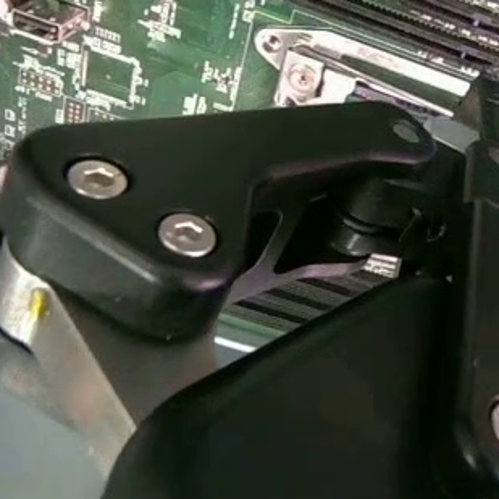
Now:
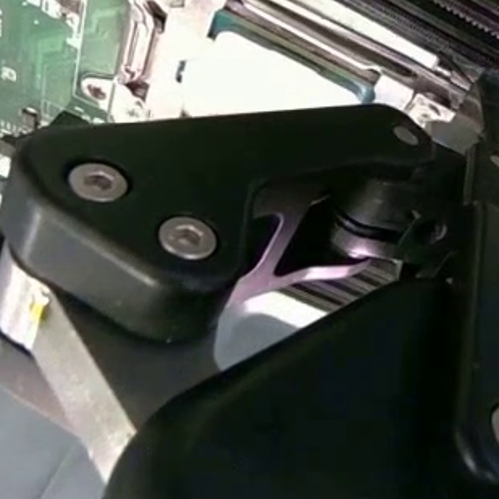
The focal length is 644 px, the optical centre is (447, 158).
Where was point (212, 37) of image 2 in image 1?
hidden
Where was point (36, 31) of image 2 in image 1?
hidden
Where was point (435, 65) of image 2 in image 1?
out of view
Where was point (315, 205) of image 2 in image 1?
on the gripper
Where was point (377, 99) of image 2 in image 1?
hidden
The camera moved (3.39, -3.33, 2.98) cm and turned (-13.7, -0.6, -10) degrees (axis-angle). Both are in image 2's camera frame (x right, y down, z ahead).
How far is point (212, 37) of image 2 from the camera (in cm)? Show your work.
Same point in image 1: hidden, so can't triangulate
Depth by eye ≈ 15.6 cm
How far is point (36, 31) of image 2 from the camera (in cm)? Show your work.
Same point in image 1: hidden, so can't triangulate
Depth by eye ≈ 17.1 cm
